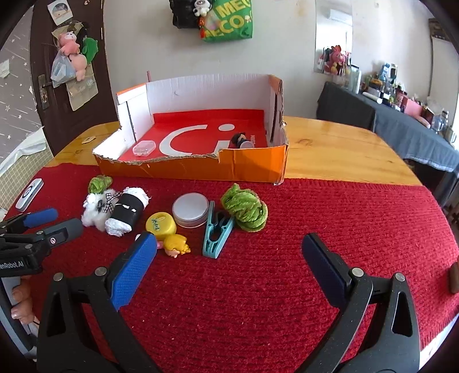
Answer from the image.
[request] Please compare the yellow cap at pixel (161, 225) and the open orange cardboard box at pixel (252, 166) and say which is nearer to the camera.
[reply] Of the two, the yellow cap at pixel (161, 225) and the open orange cardboard box at pixel (252, 166), the one nearest the camera is the yellow cap.
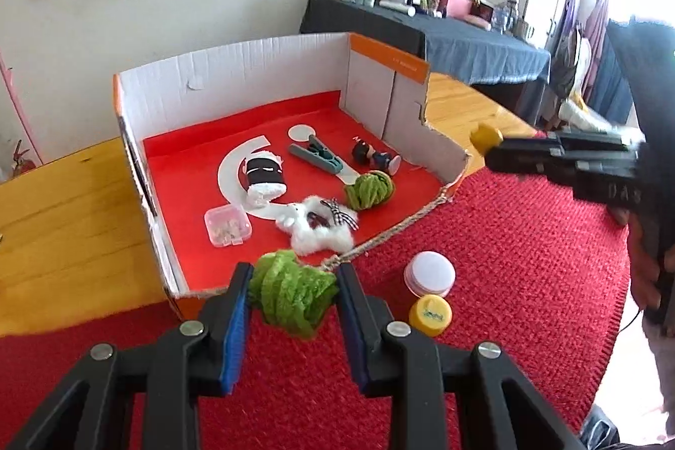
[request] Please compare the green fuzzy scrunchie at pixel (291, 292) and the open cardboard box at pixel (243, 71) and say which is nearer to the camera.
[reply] Of the two, the green fuzzy scrunchie at pixel (291, 292) and the open cardboard box at pixel (243, 71), the one nearest the camera is the green fuzzy scrunchie.
